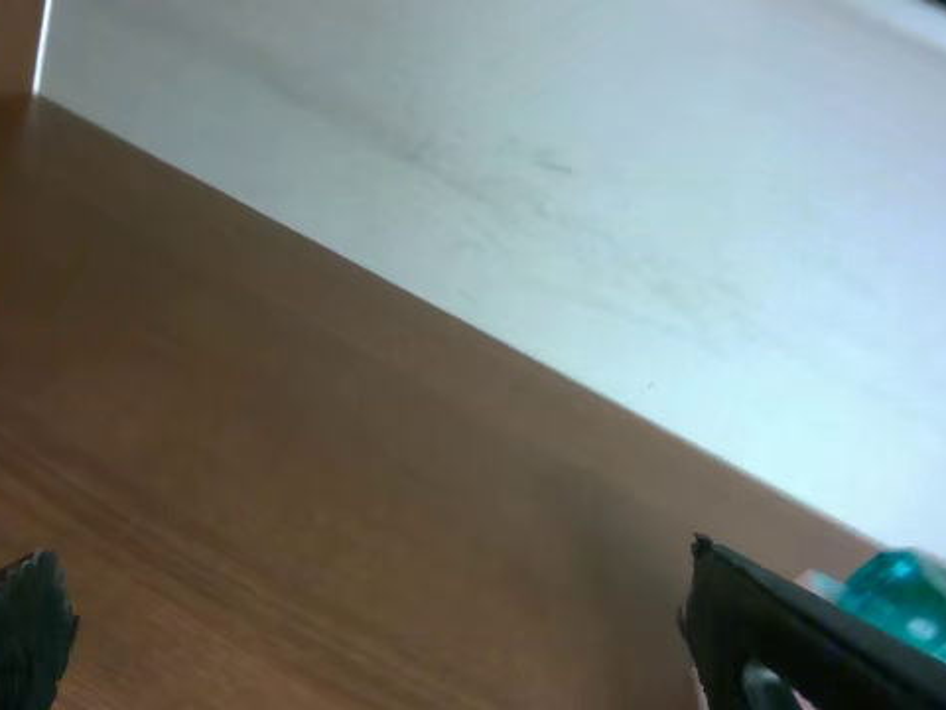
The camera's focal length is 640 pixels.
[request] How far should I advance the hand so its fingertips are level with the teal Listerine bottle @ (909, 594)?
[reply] roughly 140 mm
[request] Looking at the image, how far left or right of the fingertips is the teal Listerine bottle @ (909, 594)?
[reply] 239 mm right
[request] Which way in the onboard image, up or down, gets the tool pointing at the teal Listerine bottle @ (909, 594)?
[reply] down
